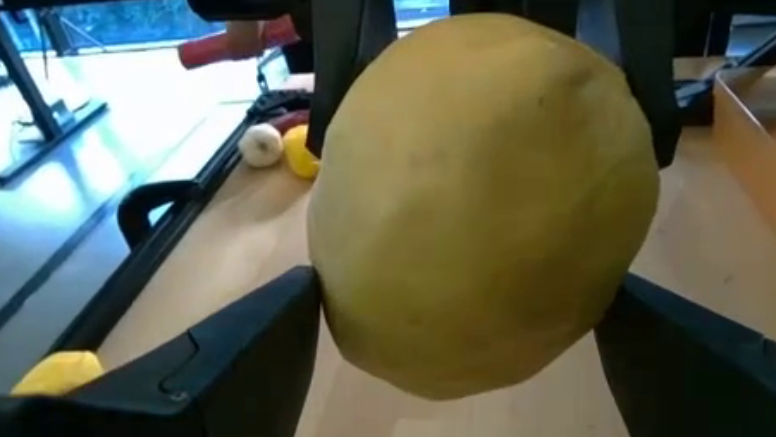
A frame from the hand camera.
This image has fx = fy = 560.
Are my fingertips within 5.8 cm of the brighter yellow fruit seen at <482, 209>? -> yes
